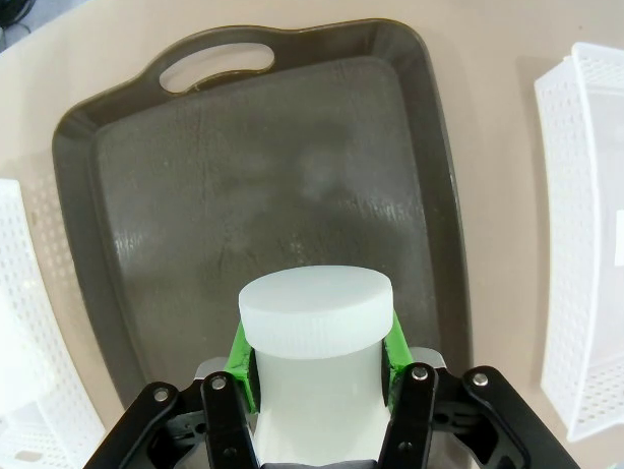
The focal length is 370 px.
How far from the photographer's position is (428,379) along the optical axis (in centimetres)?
9.8

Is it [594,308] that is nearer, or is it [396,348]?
[396,348]

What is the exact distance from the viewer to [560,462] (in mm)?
60

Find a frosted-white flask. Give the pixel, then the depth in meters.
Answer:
(315,303), 0.117 meters

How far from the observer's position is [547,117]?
9.03 inches

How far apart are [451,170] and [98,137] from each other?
262 millimetres

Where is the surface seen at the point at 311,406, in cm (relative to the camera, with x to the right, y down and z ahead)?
(0.0, 5.7, 11.4)

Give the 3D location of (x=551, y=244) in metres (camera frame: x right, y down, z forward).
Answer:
(0.191, 0.007, 0.252)

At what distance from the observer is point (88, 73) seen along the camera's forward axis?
0.246 m

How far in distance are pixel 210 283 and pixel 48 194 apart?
17.1 cm

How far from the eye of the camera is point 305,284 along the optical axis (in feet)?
0.441

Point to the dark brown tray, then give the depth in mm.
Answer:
[293, 185], 250 mm

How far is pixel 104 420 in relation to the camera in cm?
29.5

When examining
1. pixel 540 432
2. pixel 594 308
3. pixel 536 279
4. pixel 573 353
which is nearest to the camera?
pixel 540 432

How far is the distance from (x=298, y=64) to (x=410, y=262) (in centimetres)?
15.9

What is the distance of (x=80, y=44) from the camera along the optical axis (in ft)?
0.796

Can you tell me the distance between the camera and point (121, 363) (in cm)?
26.2

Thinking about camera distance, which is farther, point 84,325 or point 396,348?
point 84,325

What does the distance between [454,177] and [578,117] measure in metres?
0.098
